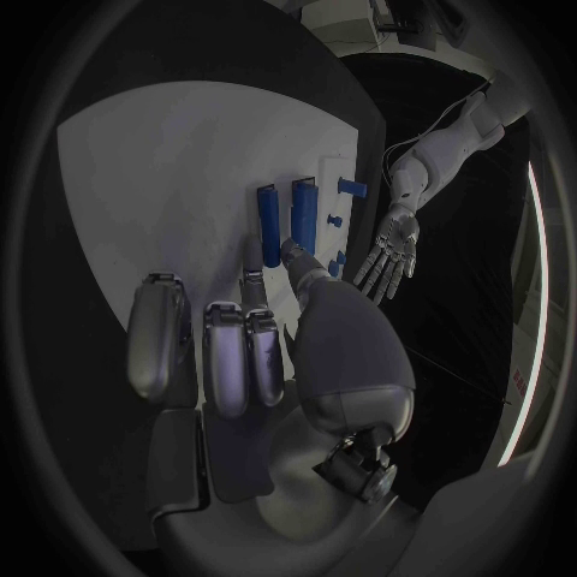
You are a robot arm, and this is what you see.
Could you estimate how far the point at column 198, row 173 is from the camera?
About 9.1 centimetres
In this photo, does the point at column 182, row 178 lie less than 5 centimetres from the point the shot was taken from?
No
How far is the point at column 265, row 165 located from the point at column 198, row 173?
About 6.2 centimetres
